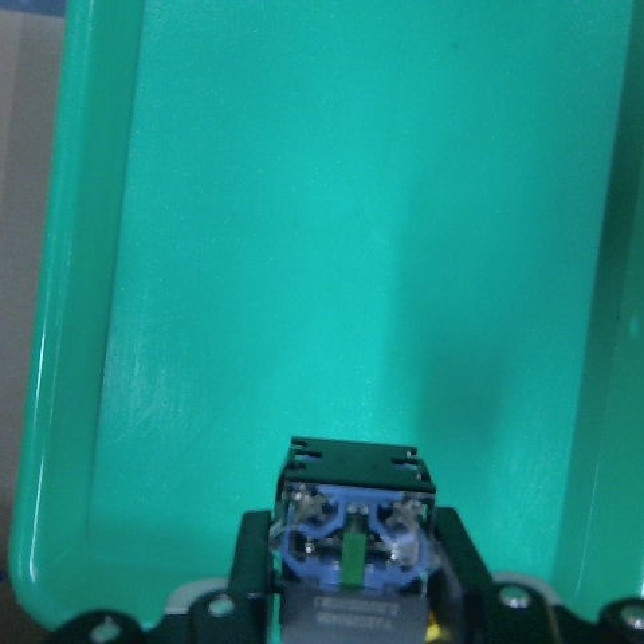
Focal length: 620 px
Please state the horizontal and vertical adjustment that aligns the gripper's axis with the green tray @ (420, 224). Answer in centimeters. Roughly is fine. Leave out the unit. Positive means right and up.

(+4, +9)

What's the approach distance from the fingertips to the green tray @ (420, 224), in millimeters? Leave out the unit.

107

